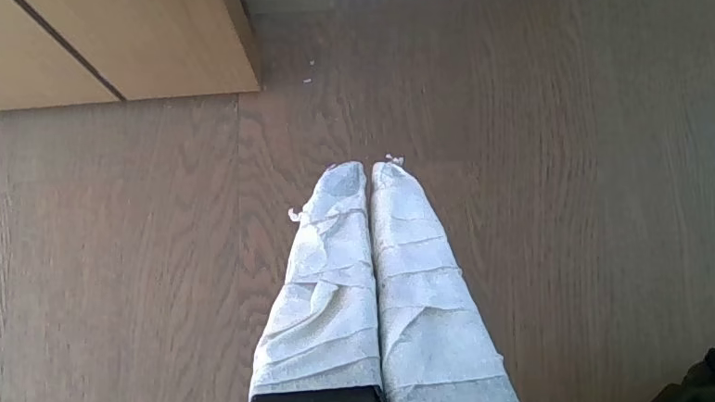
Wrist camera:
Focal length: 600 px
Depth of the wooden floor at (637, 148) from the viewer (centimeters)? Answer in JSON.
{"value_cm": 67.6}
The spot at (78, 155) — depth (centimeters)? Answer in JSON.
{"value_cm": 65.7}
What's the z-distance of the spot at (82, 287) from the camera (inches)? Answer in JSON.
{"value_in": 24.8}
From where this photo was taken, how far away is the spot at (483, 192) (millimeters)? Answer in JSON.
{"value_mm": 664}
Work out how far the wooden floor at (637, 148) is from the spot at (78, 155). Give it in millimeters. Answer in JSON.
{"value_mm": 613}
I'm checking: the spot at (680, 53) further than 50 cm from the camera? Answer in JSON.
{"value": true}
